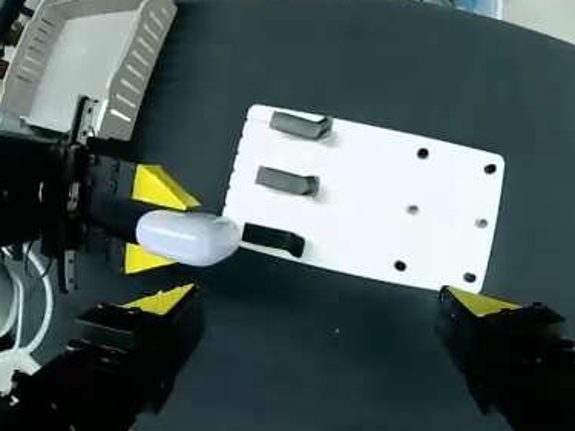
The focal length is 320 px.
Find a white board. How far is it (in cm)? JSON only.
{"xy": [400, 212], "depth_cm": 33.1}
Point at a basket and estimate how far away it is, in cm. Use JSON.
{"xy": [91, 43], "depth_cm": 43.1}
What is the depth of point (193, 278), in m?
0.352
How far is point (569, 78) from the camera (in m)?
0.336
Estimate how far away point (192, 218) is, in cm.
14.8
